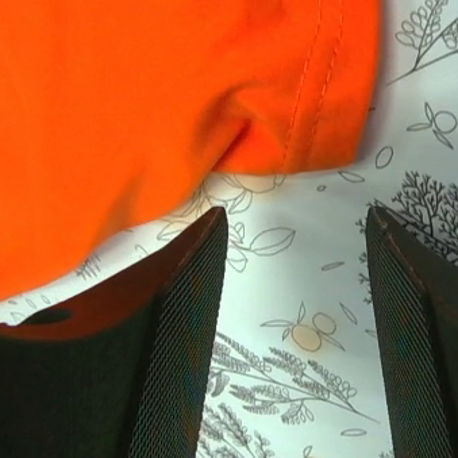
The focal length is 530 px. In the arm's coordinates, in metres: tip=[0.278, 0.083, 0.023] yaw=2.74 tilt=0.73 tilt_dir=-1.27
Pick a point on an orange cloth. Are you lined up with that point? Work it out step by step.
Orange cloth: pixel (120, 10)
Spot straight below the gripper: (318, 201)
Gap right in the image ≈ -0.070 m
Gap up in the image ≈ 0.053 m
Image right, in the arm's axes = (cos(yaw), sin(yaw)) = (cos(2.74), sin(2.74)) = (-0.920, 0.391)
Image up, in the arm's axes = (-sin(yaw), cos(yaw)) = (-0.391, -0.920)
Move = gap right * image right + gap up * image up = -0.070 * (-0.920, 0.391) + 0.053 * (-0.391, -0.920) = (0.044, -0.076) m
Target = tip + move = (0.278, 0.083) + (0.044, -0.076) = (0.322, 0.007) m
Distance to move = sqrt(0.044^2 + (-0.076)^2) = 0.088 m
Lined up (within 0.02 m)? 0.088 >= 0.02, so no
